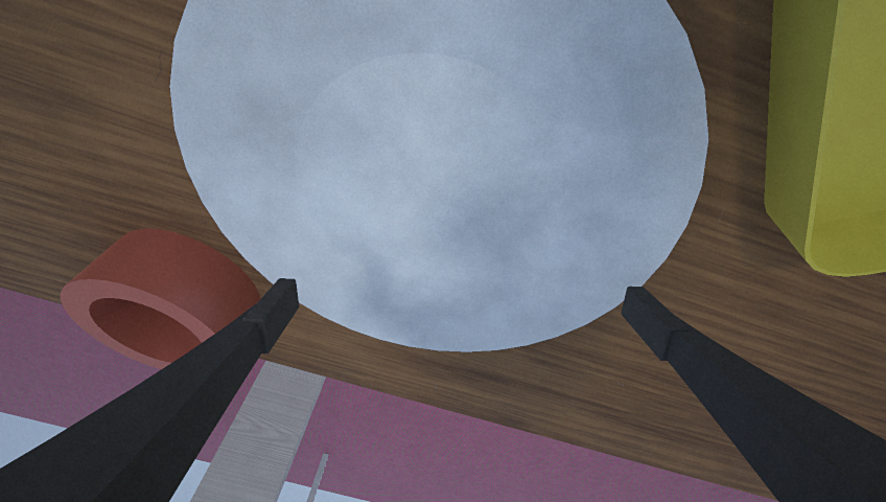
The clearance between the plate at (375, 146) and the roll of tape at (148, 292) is 3.3 cm.
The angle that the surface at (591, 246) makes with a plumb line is 75°.
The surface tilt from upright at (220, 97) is 79°.
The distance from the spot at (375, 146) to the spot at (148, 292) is 16.6 cm.
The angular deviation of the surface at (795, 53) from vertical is 0°.
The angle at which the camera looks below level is 47°.
